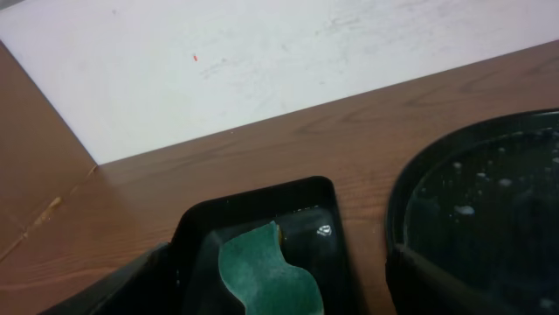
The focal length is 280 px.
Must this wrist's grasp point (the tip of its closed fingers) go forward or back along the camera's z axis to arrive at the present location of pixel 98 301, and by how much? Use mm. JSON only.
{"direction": "back", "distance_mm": 37}

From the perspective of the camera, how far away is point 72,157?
628mm

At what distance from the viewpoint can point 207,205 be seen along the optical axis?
0.35m

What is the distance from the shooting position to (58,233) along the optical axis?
47.9 cm

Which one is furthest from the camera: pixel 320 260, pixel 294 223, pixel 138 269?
pixel 294 223

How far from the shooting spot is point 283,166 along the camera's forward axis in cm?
44.4

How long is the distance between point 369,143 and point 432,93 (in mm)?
181

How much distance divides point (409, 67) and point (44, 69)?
0.72m

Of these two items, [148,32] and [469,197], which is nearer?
[469,197]

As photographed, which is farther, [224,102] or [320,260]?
[224,102]

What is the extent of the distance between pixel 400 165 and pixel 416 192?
0.204ft

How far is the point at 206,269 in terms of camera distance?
12.39 inches

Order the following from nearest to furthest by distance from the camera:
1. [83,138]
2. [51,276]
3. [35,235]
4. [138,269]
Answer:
1. [138,269]
2. [51,276]
3. [35,235]
4. [83,138]

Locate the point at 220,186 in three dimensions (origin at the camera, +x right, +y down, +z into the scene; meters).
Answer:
(-0.096, 0.045, 0.448)

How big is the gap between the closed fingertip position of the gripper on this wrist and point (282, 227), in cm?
24.4

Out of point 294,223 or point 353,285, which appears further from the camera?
point 294,223

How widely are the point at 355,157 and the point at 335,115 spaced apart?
0.15 m

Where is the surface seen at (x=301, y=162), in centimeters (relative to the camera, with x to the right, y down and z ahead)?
(3.1, 0.7, 43.8)

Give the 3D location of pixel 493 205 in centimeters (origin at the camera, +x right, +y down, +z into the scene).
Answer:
(20.4, 4.5, 26.9)

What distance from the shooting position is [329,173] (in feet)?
1.30

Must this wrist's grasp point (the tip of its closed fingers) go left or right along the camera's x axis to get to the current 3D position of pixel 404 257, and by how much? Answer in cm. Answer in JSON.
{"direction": "right", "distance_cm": 3.8}

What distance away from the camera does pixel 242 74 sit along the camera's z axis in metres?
0.56

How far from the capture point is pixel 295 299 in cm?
22.1

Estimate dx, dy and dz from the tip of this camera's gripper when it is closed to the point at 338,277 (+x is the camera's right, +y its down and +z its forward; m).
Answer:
(0.053, 0.076, 0.164)

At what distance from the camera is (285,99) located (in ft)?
1.93

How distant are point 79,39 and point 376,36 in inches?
21.88

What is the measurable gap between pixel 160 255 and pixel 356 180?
0.31m
